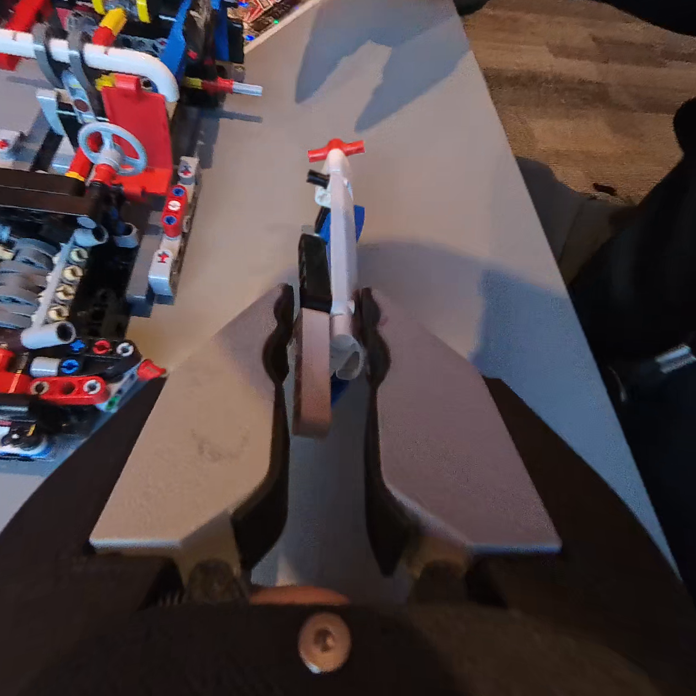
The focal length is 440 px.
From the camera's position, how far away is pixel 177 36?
0.190 metres

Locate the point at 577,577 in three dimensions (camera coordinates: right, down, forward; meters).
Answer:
(0.031, 0.031, 0.062)

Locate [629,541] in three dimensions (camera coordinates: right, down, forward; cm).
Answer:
(4.1, 2.8, 6.7)

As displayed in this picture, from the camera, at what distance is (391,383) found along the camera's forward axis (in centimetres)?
9.4

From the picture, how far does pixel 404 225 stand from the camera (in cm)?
23.5

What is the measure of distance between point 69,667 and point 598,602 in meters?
0.063

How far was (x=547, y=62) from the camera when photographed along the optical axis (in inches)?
61.29

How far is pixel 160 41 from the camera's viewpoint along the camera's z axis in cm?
22.2

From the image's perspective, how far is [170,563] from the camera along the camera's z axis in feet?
0.205

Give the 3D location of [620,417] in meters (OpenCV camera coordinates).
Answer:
(0.131, 0.033, 0.222)

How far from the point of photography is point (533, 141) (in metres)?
1.358

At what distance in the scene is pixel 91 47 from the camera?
15.7 centimetres

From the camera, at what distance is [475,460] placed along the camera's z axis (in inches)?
3.07
